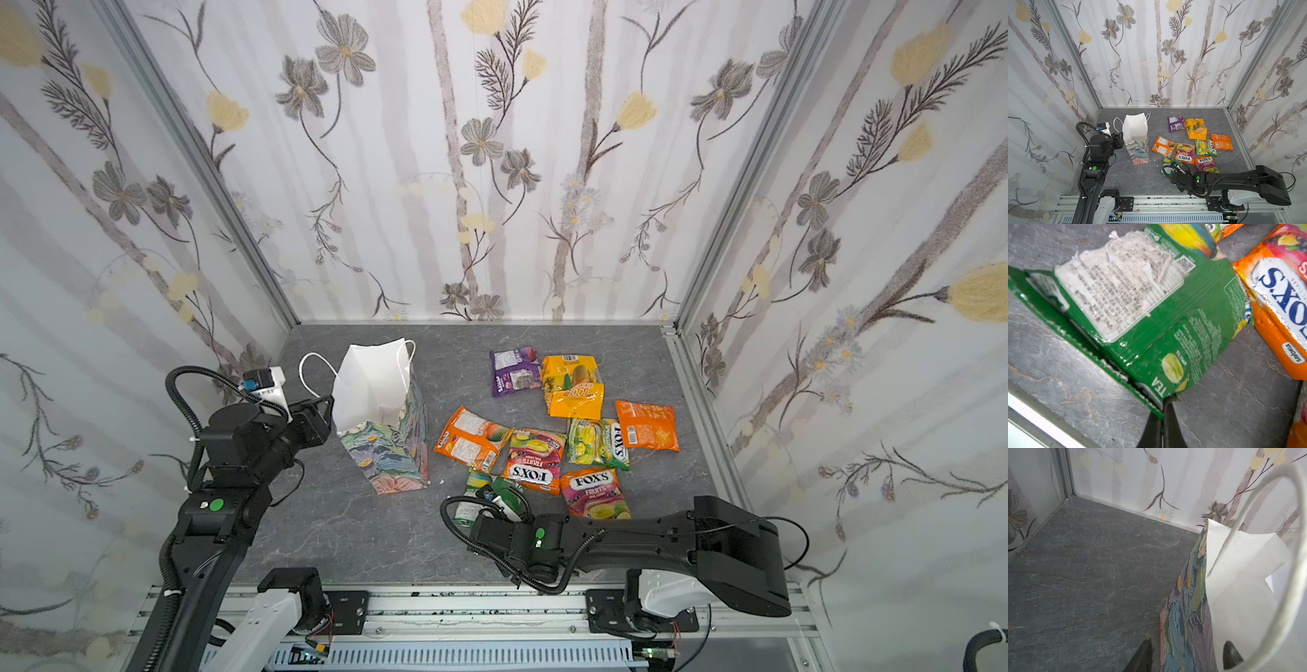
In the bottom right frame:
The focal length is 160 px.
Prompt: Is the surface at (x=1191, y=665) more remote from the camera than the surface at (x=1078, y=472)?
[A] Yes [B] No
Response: B

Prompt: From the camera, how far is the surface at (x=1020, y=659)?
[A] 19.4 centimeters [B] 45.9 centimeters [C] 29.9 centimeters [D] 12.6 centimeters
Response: C

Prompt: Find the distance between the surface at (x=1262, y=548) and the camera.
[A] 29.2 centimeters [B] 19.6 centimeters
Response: B

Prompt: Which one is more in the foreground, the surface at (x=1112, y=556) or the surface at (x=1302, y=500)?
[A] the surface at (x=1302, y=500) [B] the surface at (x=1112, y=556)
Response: A

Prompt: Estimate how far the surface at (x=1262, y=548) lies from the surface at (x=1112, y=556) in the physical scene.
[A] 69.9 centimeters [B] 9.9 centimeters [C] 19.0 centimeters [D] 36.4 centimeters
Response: D

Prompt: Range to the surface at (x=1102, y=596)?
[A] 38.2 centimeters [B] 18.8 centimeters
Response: A

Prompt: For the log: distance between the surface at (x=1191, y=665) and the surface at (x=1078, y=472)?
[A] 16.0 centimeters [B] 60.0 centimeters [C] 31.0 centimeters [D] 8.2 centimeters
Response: B

